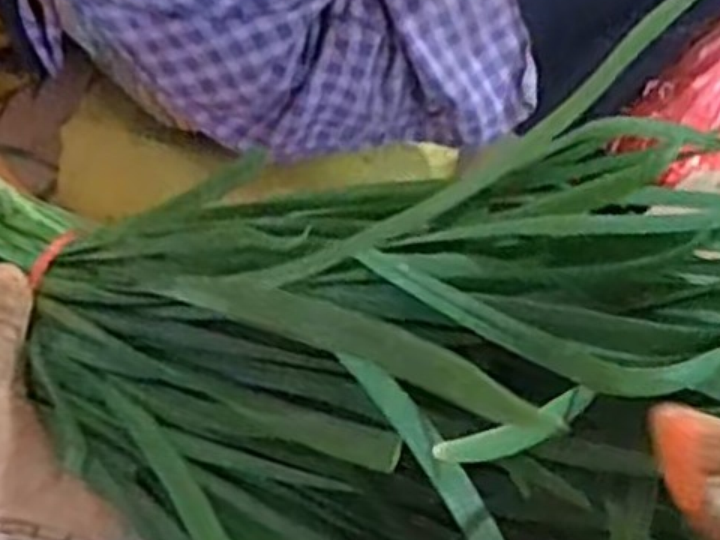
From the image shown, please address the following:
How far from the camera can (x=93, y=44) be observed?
2.911 feet

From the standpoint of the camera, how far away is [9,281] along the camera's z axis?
1.459 feet

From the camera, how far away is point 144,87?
894 mm

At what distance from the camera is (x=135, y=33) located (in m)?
0.851

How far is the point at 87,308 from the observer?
424 millimetres

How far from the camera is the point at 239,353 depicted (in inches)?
14.08

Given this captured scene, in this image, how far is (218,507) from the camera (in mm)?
381

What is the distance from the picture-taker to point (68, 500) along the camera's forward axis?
401 mm

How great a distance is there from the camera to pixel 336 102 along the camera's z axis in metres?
0.855

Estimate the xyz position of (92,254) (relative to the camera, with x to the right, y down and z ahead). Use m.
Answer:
(-0.101, -0.004, 0.441)

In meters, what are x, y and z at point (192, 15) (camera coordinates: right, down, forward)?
(-0.114, -0.183, 0.825)
